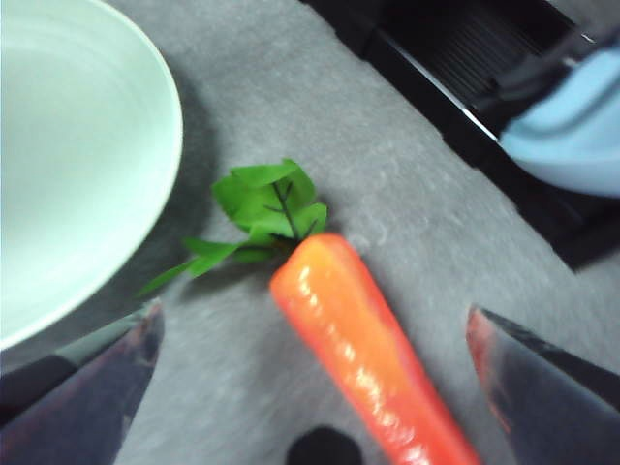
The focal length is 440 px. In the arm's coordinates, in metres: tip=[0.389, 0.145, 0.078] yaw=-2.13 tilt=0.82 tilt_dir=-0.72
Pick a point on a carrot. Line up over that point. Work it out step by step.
Carrot: pixel (330, 299)
Going straight down, the gripper lands at: (290, 353)
Offset right in the image: about 0.011 m
Offset up in the image: about 0.014 m
Image right, in the arm's axes = (cos(yaw), sin(yaw)) = (cos(-2.13), sin(-2.13)) = (-0.531, -0.848)
Image up, in the arm's axes = (-sin(yaw), cos(yaw)) = (0.848, -0.531)
Move = offset right * image right + offset up * image up = 0.011 * (-0.531, -0.848) + 0.014 * (0.848, -0.531) = (0.006, -0.017) m
Goal = tip + move = (0.389, 0.145) + (0.006, -0.017) = (0.395, 0.128) m
Length of the move = sqrt(0.006^2 + (-0.017)^2) = 0.018 m
Lined up to begin with (within 0.02 m)? 0.018 < 0.02, so yes
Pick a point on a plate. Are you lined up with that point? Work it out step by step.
Plate: pixel (93, 121)
Going straight down, the gripper lands at: (290, 353)
Offset right in the image: about -0.106 m
Offset up in the image: about 0.114 m
Image right, in the arm's axes = (cos(yaw), sin(yaw)) = (cos(-2.13), sin(-2.13)) = (-0.531, -0.848)
Image up, in the arm's axes = (-sin(yaw), cos(yaw)) = (0.848, -0.531)
Move = offset right * image right + offset up * image up = -0.106 * (-0.531, -0.848) + 0.114 * (0.848, -0.531) = (0.153, 0.029) m
Goal = tip + move = (0.389, 0.145) + (0.153, 0.029) = (0.542, 0.174) m
Length of the move = sqrt(0.153^2 + 0.029^2) = 0.156 m
Lined up (within 0.02 m)? 0.156 >= 0.02, so no
